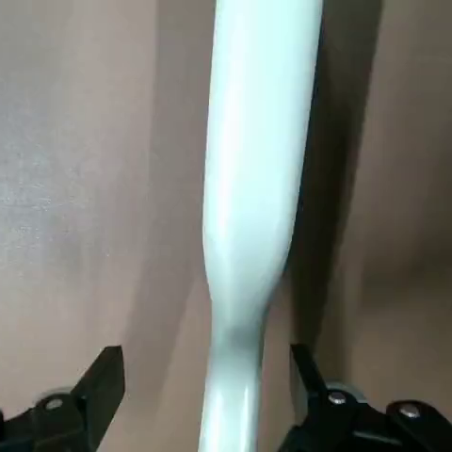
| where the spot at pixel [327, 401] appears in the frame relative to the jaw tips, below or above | Below |
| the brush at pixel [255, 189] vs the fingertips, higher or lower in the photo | Higher |
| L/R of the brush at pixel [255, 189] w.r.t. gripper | Right |
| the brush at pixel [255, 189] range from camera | 14 cm |
